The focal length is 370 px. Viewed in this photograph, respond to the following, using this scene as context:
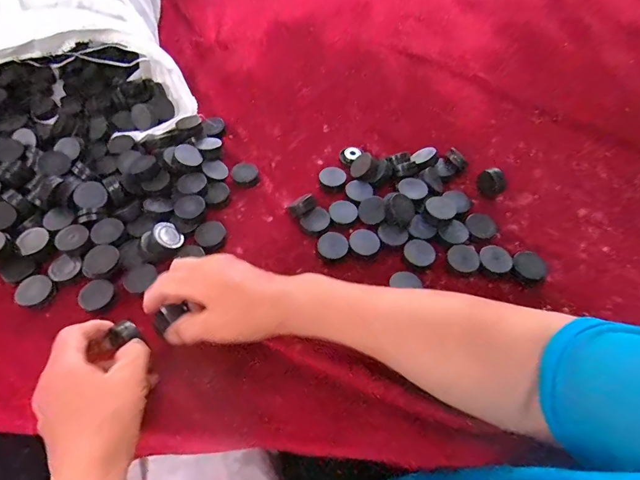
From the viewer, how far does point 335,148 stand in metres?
0.50

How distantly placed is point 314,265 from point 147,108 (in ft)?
1.05

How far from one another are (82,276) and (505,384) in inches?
15.71

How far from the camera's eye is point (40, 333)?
333mm

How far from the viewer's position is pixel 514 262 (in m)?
0.39

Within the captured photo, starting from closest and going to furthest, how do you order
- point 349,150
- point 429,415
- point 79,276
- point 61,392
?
1. point 61,392
2. point 429,415
3. point 79,276
4. point 349,150

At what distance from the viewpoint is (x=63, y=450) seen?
0.736 ft

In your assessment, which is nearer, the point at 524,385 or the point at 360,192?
the point at 524,385

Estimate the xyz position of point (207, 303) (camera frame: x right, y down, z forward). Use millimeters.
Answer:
(-92, 52, 296)

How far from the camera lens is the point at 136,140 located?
0.46 meters

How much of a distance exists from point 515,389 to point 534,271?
0.14m

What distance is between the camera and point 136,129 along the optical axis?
0.47 metres

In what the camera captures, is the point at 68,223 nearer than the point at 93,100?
Yes

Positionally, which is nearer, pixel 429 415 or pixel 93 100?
pixel 429 415

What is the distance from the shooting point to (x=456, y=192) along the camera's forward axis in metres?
0.44

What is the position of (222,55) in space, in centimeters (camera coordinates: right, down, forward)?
(-16.3, -31.0, 60.9)

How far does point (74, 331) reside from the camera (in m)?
0.27

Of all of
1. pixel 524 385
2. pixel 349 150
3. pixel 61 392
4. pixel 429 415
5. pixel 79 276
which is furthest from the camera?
pixel 349 150

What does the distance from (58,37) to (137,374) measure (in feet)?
1.28

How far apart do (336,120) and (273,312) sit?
314 mm

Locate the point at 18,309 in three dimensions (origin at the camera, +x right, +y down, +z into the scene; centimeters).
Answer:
(-29.0, 6.7, 34.4)

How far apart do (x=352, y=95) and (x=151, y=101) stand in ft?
0.90

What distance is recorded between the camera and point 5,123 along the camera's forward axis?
0.44 meters
